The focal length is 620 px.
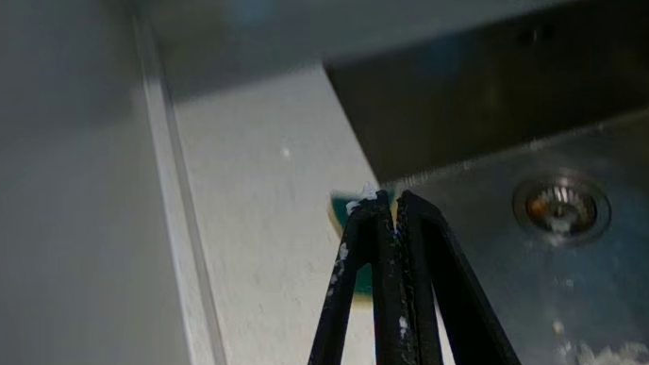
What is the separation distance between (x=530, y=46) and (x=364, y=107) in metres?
0.187

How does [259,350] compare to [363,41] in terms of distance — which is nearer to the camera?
[259,350]

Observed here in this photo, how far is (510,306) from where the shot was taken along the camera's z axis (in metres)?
0.630

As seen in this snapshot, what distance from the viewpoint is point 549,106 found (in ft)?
2.402

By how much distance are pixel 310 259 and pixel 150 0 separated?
1.062 feet

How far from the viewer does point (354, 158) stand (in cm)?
47.5

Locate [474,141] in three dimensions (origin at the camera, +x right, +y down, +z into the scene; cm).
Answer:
(17.7, -4.8, 73.9)

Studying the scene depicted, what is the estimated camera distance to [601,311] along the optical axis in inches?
24.15

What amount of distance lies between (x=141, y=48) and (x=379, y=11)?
0.229 metres

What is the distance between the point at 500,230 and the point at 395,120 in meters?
0.170

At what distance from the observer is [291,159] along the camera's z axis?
484 millimetres

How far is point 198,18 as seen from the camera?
24.36 inches

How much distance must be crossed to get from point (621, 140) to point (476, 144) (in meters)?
0.176

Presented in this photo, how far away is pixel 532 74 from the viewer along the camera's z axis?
689 mm

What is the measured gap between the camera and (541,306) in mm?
624

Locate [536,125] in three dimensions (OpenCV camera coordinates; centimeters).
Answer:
(25.3, -6.7, 74.9)

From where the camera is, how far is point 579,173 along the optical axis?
28.48 inches

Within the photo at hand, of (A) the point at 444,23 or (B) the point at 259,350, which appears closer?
(B) the point at 259,350

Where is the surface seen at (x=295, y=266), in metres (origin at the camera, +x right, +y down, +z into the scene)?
(-0.021, 0.058, 0.425)

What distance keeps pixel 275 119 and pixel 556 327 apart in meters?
0.349
